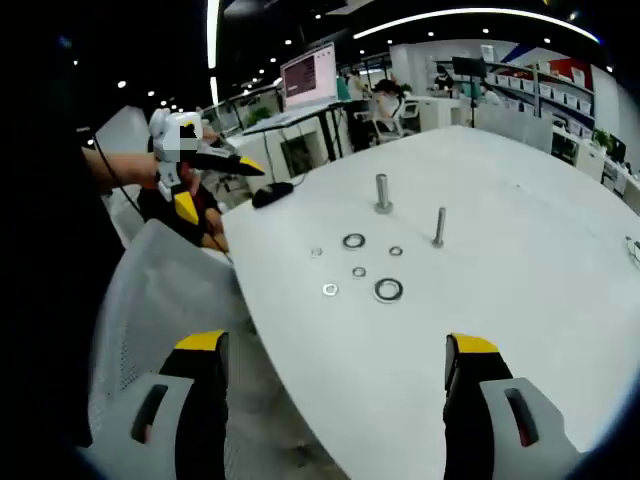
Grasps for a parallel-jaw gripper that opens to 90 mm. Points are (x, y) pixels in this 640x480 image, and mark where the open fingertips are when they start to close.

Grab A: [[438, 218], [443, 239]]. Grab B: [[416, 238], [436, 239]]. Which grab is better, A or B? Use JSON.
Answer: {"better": "A", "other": "misses"}

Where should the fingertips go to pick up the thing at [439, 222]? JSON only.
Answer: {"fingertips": [[424, 225], [455, 229]]}

